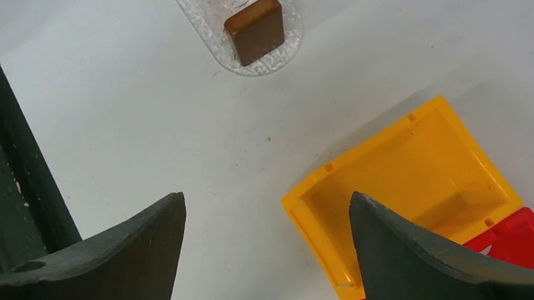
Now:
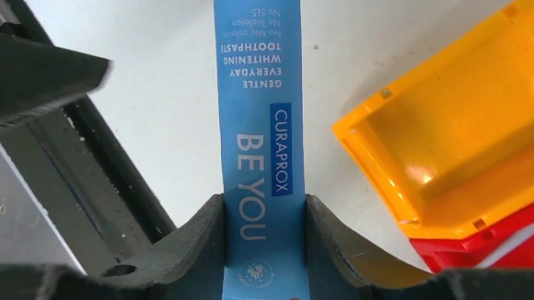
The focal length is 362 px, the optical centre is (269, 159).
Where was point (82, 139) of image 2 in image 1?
[26, 205]
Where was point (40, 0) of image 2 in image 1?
[19, 75]
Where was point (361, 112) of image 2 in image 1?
[308, 183]
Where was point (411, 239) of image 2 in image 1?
out of view
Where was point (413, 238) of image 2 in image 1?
out of view
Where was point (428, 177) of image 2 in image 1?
hidden
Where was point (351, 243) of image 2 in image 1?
on the gripper
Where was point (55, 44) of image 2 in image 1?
[23, 113]
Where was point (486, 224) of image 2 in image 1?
hidden
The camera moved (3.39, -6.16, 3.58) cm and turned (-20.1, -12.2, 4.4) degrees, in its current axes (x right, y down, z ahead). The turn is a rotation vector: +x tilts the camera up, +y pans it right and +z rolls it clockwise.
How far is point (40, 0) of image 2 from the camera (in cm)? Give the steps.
In image 1: (19, 75)
Lens distortion: small
Without the rotation = (19, 75) rotated by (20.1, 12.2, -4.4) degrees = (84, -38)
Parallax in x = 84 − 40 = 44 px
Pixels from centre = 84 − 269 = -185 px
Depth = (focal length × move right − pixels from centre × move ahead) / parallax = (362 × 3.39 − (-185) × 3.58) / 44 = (1227.18 − (-662.3)) / 44 = 1889.48 / 44 = 42.9 cm
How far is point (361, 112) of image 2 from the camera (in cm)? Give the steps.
In image 1: (308, 183)
Lens distortion: small
Without the rotation = (308, 183) rotated by (20.1, 12.2, -4.4) degrees = (390, 44)
Parallax in y = 44 − 112 = -68 px
Pixels from centre = 44 − 159 = -115 px
Depth = (focal length × move down − pixels from centre × move ahead) / parallax = (362 × (-6.16) − (-115) × 3.58) / (-68) = (-2229.92 − (-411.7)) / (-68) = -1818.22 / (-68) = 26.7 cm
